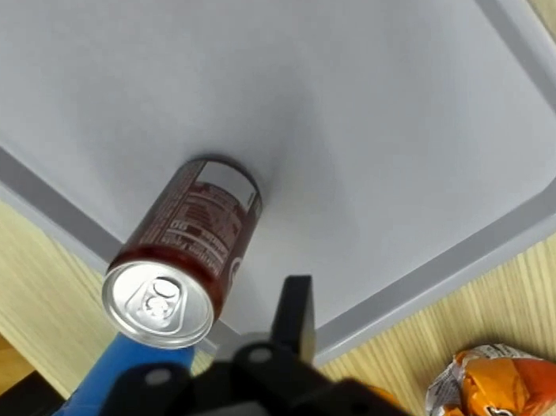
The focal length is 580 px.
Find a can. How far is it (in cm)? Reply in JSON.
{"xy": [170, 275], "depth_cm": 26.1}
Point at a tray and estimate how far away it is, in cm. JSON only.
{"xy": [364, 72], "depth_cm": 30.8}
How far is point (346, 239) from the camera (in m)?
0.37
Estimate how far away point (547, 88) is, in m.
0.30
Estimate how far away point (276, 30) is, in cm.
29.9
